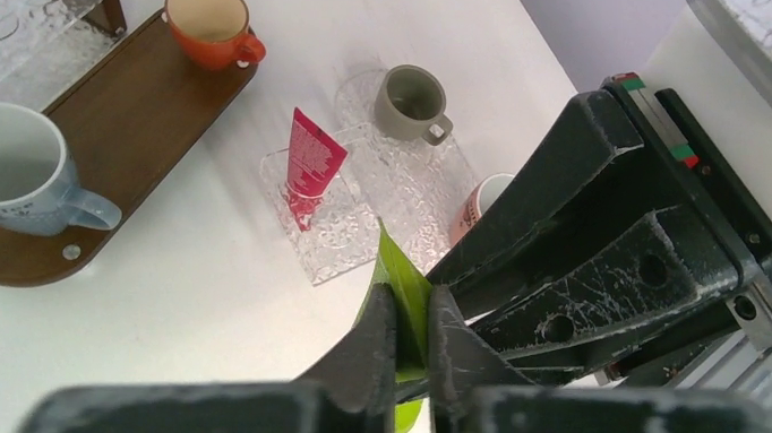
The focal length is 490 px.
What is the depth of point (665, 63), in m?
0.123
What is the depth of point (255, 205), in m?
0.446
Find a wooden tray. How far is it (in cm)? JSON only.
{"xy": [134, 114], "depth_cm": 41.2}
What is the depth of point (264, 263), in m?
0.432
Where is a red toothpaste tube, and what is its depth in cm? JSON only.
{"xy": [317, 154], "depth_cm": 33.8}
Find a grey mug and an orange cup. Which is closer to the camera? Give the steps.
Grey mug: pixel (410, 100), depth ≈ 51.2 cm
Orange cup: pixel (207, 10), depth ≈ 40.9 cm
Compare the depths: 40.9 < 51.2
Closer to the camera: orange cup
